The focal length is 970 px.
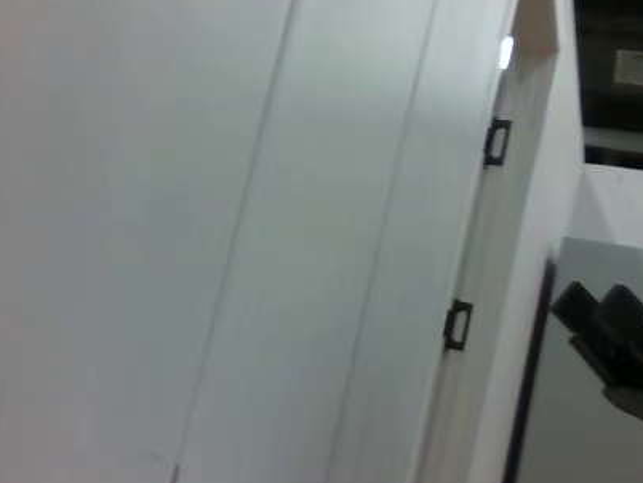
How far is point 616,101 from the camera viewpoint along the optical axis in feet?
15.97

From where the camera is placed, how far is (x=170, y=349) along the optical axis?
56.3 centimetres

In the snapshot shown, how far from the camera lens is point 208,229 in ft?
1.91

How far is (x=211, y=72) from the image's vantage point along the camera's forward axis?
0.56 meters

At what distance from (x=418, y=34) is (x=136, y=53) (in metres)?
0.49

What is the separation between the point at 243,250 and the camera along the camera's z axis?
24.96 inches

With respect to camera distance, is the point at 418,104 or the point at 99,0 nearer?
the point at 99,0

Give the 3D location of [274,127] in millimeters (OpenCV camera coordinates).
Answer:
(-31, -76, 646)

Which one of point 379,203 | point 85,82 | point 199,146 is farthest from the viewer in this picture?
point 379,203

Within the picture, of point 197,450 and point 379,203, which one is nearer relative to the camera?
point 197,450

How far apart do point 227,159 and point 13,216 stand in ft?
0.64

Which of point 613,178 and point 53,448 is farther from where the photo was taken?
point 613,178

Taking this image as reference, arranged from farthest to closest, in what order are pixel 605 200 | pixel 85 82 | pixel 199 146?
pixel 605 200, pixel 199 146, pixel 85 82

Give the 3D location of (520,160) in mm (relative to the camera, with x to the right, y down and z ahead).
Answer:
(337, -137, 1681)

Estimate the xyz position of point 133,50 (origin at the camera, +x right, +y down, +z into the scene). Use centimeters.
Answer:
(-9.3, -9.5, 47.9)

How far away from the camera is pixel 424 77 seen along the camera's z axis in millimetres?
966

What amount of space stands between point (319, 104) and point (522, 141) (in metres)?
1.03

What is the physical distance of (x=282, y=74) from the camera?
2.123 feet

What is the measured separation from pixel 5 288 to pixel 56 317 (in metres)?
0.04

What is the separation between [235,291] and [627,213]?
7.430ft

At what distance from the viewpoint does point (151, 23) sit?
491mm

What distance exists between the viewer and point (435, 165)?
106.1 cm

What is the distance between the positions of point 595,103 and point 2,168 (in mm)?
4823
